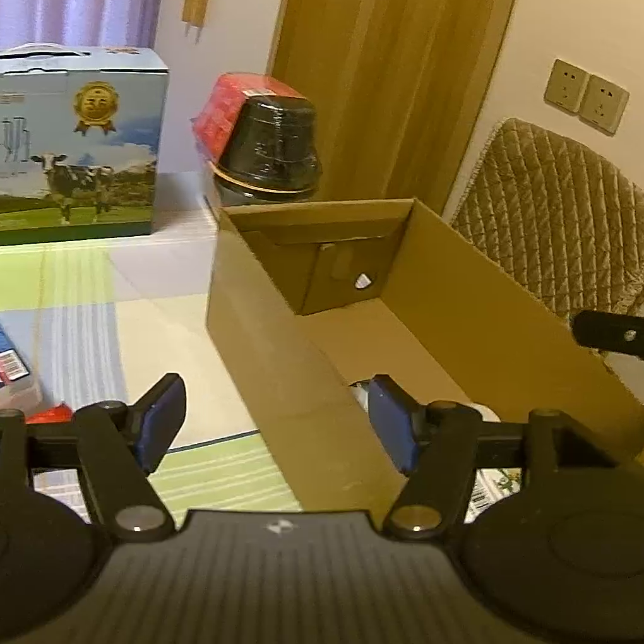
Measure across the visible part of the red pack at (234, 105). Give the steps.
Physical size ≈ 12.1 cm
Opposite edges: (195, 136), (272, 77)
Apparent size = √((272 − 195)² + (136 − 77)²) = 97 px
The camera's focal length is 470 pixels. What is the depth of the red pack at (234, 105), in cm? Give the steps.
Distance = focal length × physical size / apparent size = 470 × 12.1 / 97 = 58.6 cm
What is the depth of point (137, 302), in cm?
45.2
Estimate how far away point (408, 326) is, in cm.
50.1
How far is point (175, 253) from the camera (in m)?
0.534
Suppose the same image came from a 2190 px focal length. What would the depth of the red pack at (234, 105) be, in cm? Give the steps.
Distance = focal length × physical size / apparent size = 2190 × 12.1 / 97 = 273.2 cm
